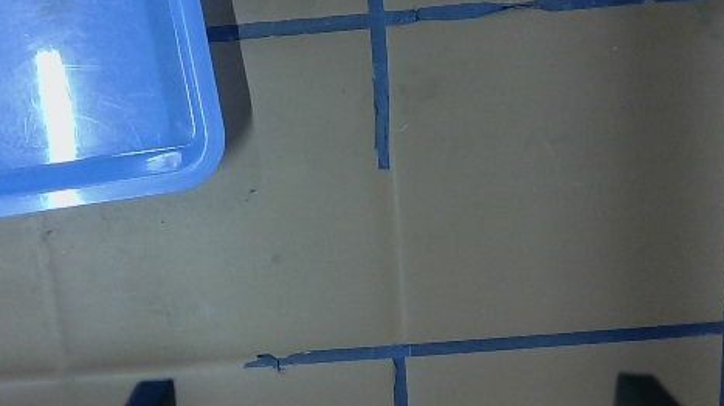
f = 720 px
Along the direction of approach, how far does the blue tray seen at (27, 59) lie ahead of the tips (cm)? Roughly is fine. 33
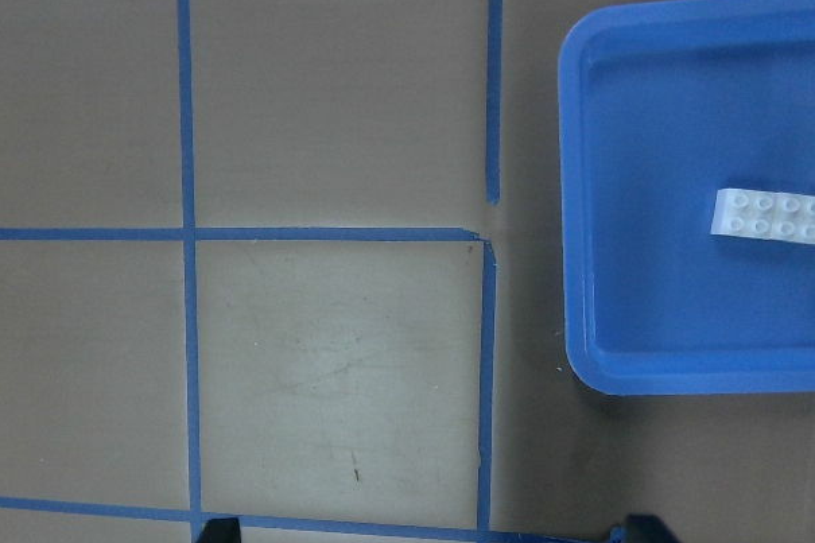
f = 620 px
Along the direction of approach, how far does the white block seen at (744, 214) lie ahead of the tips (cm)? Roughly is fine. 28
